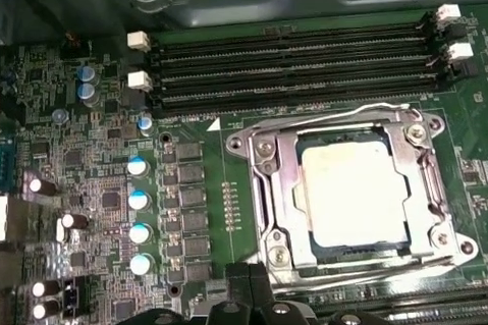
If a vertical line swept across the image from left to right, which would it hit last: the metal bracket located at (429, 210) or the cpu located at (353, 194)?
The metal bracket.
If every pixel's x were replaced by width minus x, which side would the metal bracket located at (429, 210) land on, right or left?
Left.
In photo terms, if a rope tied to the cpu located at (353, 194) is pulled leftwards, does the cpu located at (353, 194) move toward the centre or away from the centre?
Toward the centre.
